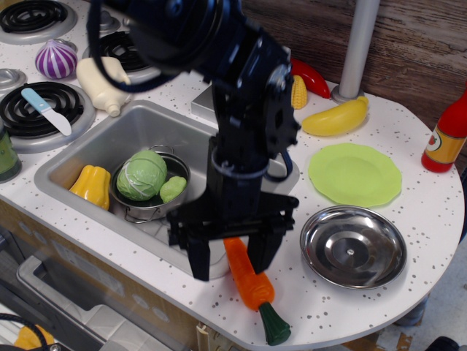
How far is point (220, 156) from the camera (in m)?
0.299
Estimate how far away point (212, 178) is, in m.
0.328
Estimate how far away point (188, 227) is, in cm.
32.4
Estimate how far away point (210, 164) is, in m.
0.331
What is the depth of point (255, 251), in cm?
36.8
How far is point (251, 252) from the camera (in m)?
0.380
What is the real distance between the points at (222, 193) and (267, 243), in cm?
6.5
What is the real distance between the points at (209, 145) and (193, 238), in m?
0.069
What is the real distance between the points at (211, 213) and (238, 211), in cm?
2.0
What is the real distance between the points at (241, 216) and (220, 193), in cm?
2.6
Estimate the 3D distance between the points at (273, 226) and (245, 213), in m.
0.030
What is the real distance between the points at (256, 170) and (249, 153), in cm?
1.7
